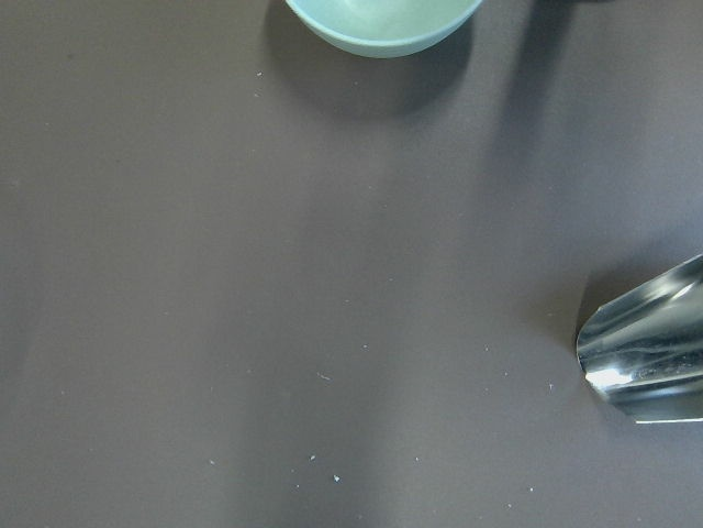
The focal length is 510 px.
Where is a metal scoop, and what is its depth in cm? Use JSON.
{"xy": [648, 356], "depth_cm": 29.0}
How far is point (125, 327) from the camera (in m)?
0.332
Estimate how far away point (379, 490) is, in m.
0.315
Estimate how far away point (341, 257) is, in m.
0.324
